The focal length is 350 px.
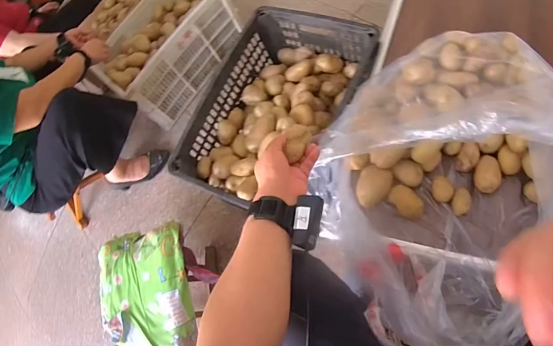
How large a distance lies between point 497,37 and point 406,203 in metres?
0.397

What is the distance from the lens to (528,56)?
20.62 inches

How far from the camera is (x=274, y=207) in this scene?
1.532 ft

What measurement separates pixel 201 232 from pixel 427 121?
29.14 inches

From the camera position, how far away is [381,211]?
646 mm

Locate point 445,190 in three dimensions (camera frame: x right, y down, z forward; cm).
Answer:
(30.6, 3.1, 58.8)

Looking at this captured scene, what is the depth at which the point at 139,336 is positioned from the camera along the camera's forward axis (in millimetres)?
769

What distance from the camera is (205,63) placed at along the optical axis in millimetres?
1159

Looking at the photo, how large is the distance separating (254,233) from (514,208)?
0.492m

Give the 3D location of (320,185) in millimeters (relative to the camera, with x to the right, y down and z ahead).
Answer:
(84, 24, 662)

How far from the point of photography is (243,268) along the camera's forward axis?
1.353ft

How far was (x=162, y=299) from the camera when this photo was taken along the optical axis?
0.766m

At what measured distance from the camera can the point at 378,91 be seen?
2.096ft

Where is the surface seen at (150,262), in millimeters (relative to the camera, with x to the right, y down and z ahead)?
(-317, 208, 798)

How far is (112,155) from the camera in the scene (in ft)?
3.191
